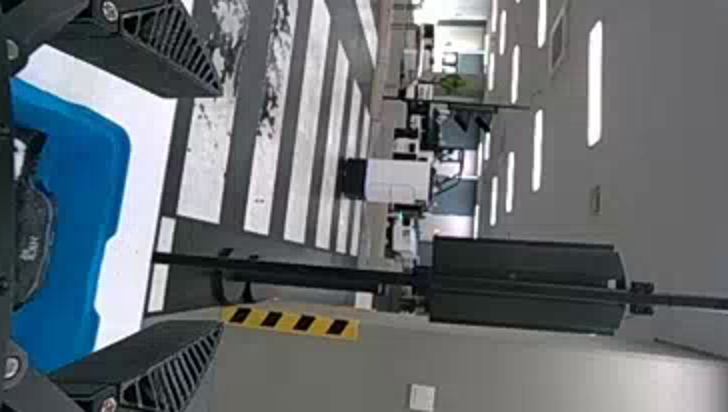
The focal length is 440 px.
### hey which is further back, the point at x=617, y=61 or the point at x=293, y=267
The point at x=617, y=61.

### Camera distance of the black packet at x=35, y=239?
0.4 m.

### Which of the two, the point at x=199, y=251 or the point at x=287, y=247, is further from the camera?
The point at x=287, y=247.

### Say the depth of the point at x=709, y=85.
2.5 m.

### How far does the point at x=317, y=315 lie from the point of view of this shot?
2.5 m.

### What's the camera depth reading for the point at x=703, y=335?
2.4 m.

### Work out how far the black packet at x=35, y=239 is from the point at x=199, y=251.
1.9 m.

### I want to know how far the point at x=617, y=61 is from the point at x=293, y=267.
3.8 m.

